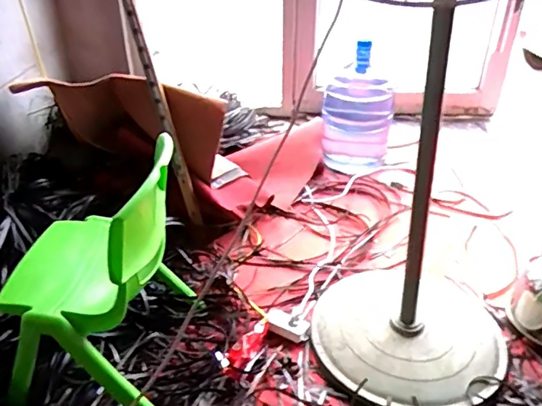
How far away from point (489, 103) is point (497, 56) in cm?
22.6

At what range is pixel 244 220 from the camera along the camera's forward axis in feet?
5.298

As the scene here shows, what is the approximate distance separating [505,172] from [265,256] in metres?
1.053

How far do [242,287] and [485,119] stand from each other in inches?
61.95

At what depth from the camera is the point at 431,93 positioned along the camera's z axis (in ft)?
3.019

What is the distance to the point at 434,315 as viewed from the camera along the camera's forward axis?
1.239 m

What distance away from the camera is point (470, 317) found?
126.6cm

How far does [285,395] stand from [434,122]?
25.32 inches

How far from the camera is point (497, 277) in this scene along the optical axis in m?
1.439

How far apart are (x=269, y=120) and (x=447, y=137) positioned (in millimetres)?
755

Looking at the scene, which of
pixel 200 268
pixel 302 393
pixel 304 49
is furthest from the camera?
pixel 304 49

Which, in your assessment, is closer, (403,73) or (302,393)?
(302,393)

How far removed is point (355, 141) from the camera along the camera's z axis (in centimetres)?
198.2

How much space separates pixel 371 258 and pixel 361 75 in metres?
0.713

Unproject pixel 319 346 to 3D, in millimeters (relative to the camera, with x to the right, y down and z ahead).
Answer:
(112, 335, 1192)

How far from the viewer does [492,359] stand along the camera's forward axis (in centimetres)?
114.4

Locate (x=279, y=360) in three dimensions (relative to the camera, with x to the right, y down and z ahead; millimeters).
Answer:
(20, 367, 1182)

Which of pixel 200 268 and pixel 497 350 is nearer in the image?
pixel 497 350

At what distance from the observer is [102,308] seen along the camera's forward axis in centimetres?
96.7

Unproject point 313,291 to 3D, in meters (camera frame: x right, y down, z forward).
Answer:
(0.111, 0.236, 1.356)

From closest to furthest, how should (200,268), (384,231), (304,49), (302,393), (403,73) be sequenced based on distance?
(302,393)
(200,268)
(384,231)
(403,73)
(304,49)

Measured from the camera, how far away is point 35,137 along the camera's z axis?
2065 mm

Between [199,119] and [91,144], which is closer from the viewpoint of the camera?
[199,119]
